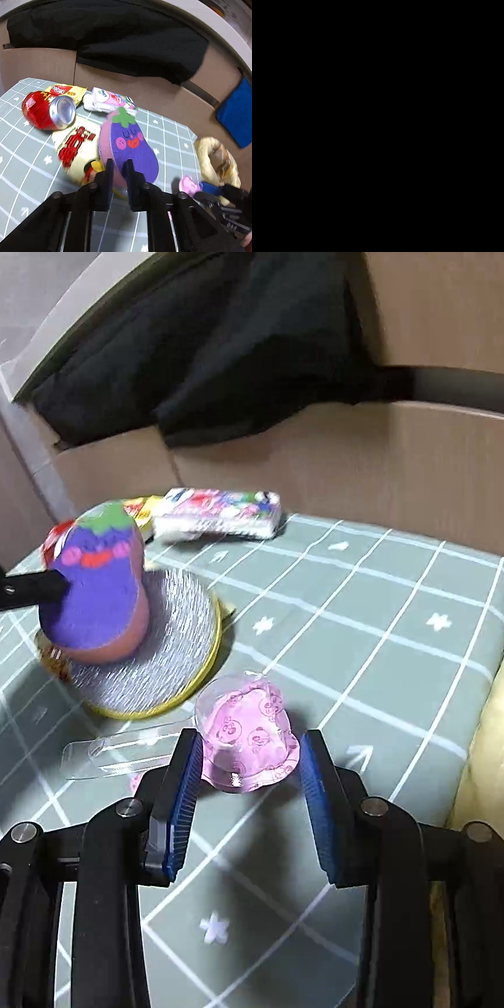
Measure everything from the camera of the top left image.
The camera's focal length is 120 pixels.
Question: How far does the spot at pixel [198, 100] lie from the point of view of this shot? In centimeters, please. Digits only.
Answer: 29.6

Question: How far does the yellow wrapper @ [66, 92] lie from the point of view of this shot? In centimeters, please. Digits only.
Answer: 25.0

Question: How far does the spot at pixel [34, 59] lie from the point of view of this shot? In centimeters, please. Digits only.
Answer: 27.0

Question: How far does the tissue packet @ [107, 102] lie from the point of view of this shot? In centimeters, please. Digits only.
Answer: 24.0

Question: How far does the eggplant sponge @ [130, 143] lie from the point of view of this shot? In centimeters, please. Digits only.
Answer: 15.0

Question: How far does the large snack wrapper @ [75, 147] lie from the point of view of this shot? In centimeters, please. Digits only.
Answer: 16.9

